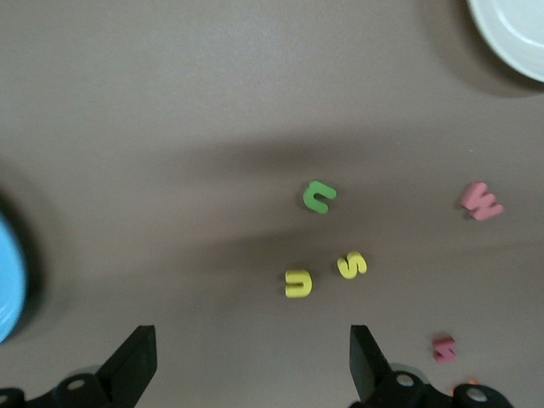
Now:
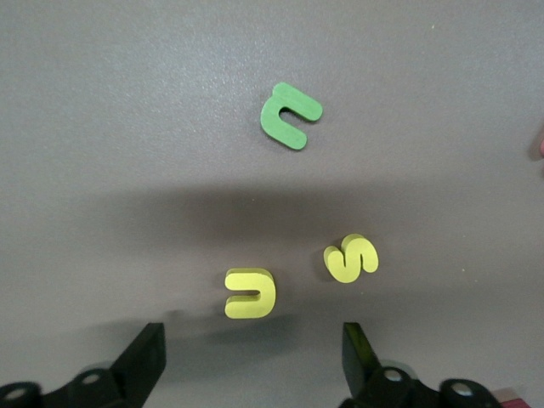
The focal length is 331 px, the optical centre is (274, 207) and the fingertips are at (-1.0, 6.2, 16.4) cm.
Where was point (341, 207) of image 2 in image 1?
[347, 237]
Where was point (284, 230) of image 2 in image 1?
[316, 250]
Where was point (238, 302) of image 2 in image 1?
[292, 289]
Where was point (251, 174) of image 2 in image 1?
[296, 223]
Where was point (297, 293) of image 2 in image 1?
[322, 283]
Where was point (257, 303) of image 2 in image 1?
[302, 289]
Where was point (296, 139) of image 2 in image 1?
[322, 209]
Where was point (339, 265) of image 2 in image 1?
[345, 269]
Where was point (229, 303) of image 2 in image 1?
[287, 290]
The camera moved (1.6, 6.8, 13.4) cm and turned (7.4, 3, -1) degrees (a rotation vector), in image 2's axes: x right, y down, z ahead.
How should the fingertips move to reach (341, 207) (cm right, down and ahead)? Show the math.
Same point in image 1: (347, 237)
Lens distortion: small
With the camera's turn undone = (347, 237) rotated by (-7.4, -3, 1) degrees = (329, 281)
Shift in y = 281 − 207 = 74 px
Pixels from centre = 281 − 207 = 74 px
Depth = (focal length × move down − pixels from centre × move ahead) ÷ shift = (331 × 6.8 − 74 × 13.4) ÷ 74 = (2250.8 − 991.6) ÷ 74 = 1259.2 ÷ 74 = 17.0 cm
Right of the camera = (x − centre x) × depth ÷ focal length = (341 − 274) × 17.0 ÷ 331 = 3.4 cm
Down from the camera = (y − centre y) × depth ÷ focal length = (207 − 207) × 17.0 ÷ 331 = 0.0 cm
From the fingertips = (right, down, depth) − fingertips = (3.4, 0.0, 17.0) − (-1.0, 6.2, 16.4) = (4.4, -6.2, 0.6) cm
Between the fingers? no
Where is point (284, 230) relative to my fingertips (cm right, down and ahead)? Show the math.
Same point in image 1: (316, 250)
Lens distortion: small
With the camera's turn undone = (316, 250) rotated by (-7.4, -3, 1) degrees = (298, 295)
Shift in y = 295 − 230 = 65 px
Pixels from centre = 295 − 207 = 88 px
Depth = (focal length × move down − pixels from centre × move ahead) ÷ shift = (331 × 6.8 − 88 × 13.4) ÷ 65 = (2250.8 − 1179.2) ÷ 65 = 1071.6 ÷ 65 = 16.5 cm
Right of the camera = (x − centre x) × depth ÷ focal length = (284 − 274) × 16.5 ÷ 331 = 0.5 cm
Down from the camera = (y − centre y) × depth ÷ focal length = (230 − 207) × 16.5 ÷ 331 = 1.1 cm
From the fingertips = (right, down, depth) − fingertips = (0.5, 1.1, 16.5) − (-1.0, 6.2, 16.4) = (1.5, -5.1, 0.1) cm
Between the fingers? no
